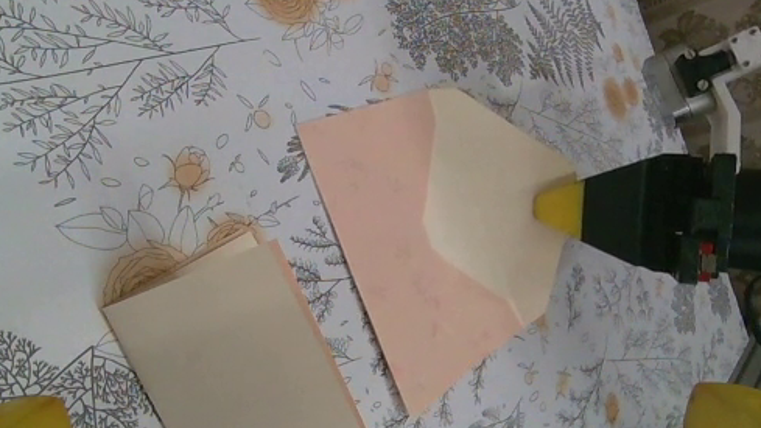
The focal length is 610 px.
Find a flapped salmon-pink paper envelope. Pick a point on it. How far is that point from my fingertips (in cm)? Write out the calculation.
Where the fingertips would meet: pixel (373, 420), depth ≈ 9.4 cm
Flapped salmon-pink paper envelope: pixel (427, 181), depth ≈ 35.8 cm
Forward = object depth - fingertip depth = 35.8 - 9.4 = 26.4 cm
Right of the fingertips ≈ 3.7 cm
Down from the fingertips ≈ -4.5 cm
Straight-line distance = √(forward² + right² + down²) = √(26.4² + 3.7² + (-4.5)²) = 27.0 cm
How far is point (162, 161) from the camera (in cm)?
25.3
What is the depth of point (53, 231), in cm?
21.9
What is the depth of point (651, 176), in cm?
33.0
